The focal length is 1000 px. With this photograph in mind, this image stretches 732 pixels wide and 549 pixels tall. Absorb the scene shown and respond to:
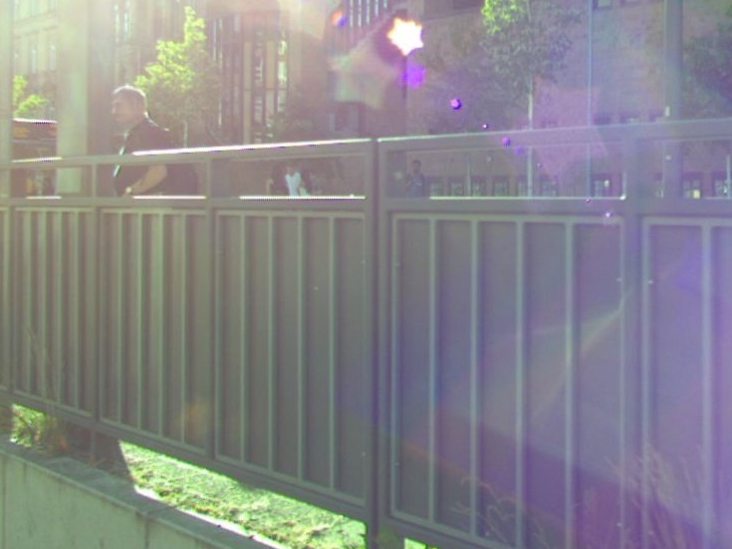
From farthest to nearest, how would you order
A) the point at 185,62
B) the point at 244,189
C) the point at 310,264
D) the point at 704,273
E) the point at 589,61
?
1. the point at 589,61
2. the point at 185,62
3. the point at 310,264
4. the point at 704,273
5. the point at 244,189

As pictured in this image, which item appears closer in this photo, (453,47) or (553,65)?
(553,65)

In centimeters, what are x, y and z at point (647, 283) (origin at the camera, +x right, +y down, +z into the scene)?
(384, 15, 1339)

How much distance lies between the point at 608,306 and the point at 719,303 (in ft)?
4.49

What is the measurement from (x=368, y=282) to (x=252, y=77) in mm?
33437

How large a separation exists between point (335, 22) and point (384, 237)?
85.0 feet

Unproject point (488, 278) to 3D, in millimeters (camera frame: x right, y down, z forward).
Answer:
(1931, 78, 15801)

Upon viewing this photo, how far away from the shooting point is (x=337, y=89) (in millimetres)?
48940

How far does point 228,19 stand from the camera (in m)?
53.2

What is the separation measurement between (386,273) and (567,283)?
410 cm

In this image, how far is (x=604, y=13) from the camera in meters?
32.1

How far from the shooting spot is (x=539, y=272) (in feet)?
48.9

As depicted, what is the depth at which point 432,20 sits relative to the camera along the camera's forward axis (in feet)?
128

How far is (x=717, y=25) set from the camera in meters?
28.7

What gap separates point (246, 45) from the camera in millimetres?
47671

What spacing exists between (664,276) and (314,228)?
32.3 ft

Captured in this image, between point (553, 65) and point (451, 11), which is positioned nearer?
point (553, 65)

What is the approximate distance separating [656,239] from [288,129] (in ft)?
48.9

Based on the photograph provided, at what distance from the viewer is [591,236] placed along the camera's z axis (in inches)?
692

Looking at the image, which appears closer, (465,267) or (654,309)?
(654,309)

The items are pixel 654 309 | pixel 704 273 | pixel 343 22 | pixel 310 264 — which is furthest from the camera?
pixel 343 22

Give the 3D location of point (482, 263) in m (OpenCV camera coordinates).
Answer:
(1.84, -0.16, 15.82)

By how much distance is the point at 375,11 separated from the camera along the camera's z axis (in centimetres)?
4759
